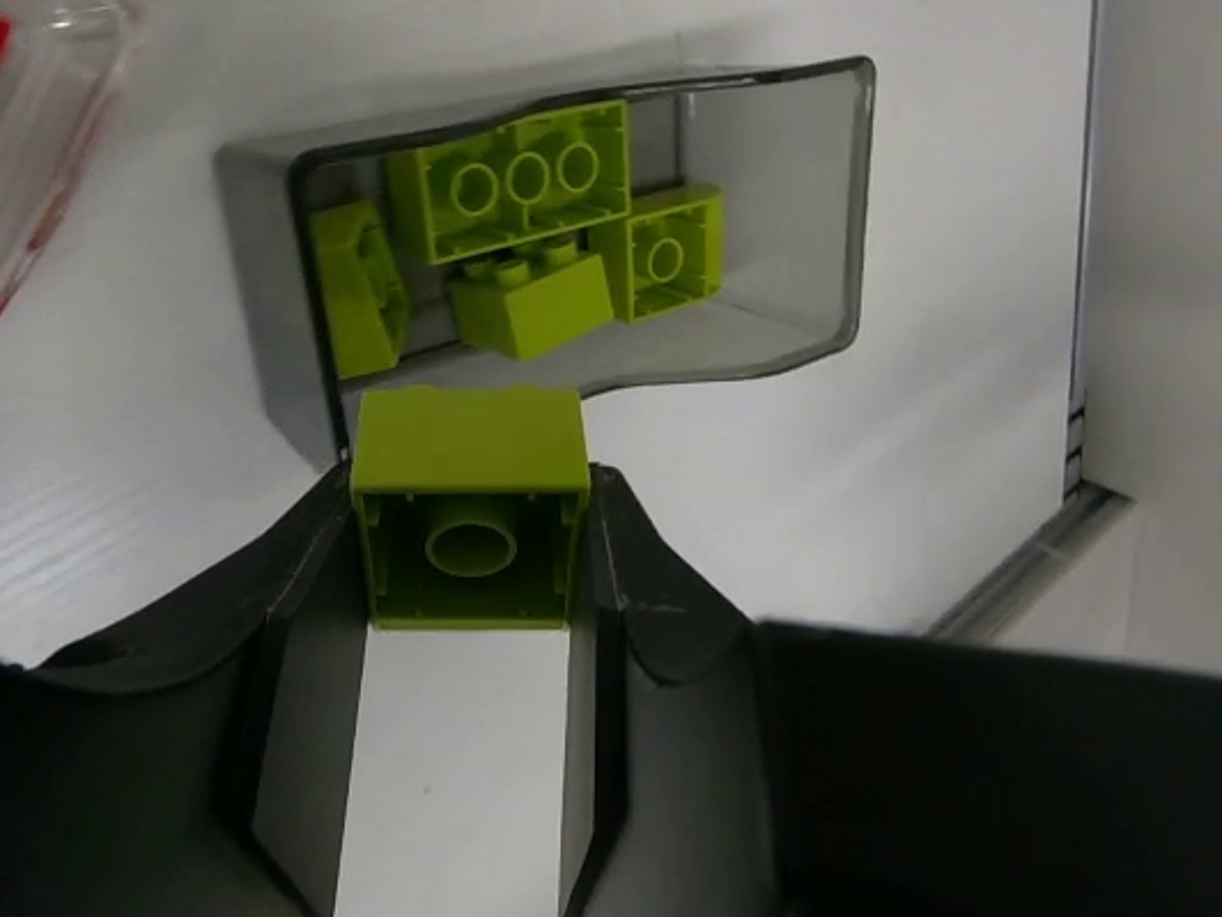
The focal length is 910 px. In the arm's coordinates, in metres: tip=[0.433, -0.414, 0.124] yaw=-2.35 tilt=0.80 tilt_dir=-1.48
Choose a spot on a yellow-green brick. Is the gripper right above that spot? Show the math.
Yellow-green brick: at (469, 440)
Where the gripper would land: (350, 425)
Gap right in the picture ≈ -0.005 m, ignoring height (the point only appears right of the landing spot because of the viewpoint)
Gap up in the picture ≈ 0.013 m
Picture right, in the arm's axes = (cos(yaw), sin(yaw)) = (cos(-2.35), sin(-2.35)) = (-0.703, -0.711)
Picture up, in the arm's axes = (-sin(yaw), cos(yaw)) = (0.711, -0.703)
Move = gap right · picture right + gap up · picture up = -0.005 · (-0.703, -0.711) + 0.013 · (0.711, -0.703) = (0.013, -0.006) m
Target = tip + move = (0.433, -0.414) + (0.013, -0.006) = (0.446, -0.420) m
Distance to move = √(0.013² + (-0.006)²) = 0.014 m
Lined up (within 0.02 m)? 0.014 < 0.02, so yes
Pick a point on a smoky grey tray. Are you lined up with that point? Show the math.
Smoky grey tray: at (851, 210)
Where the gripper would land: (350, 425)
Gap right in the picture ≈ 0.150 m
Gap up in the picture ≈ 0.034 m
Picture right, in the arm's axes = (cos(yaw), sin(yaw)) = (cos(-2.35), sin(-2.35)) = (-0.703, -0.711)
Picture up, in the arm's axes = (-sin(yaw), cos(yaw)) = (0.711, -0.703)
Move = gap right · picture right + gap up · picture up = 0.150 · (-0.703, -0.711) + 0.034 · (0.711, -0.703) = (-0.081, -0.131) m
Target = tip + move = (0.433, -0.414) + (-0.081, -0.131) = (0.352, -0.545) m
Distance to move = √((-0.081)² + (-0.131)²) = 0.154 m
Lined up (within 0.02 m)? 0.154 ≥ 0.02, so no
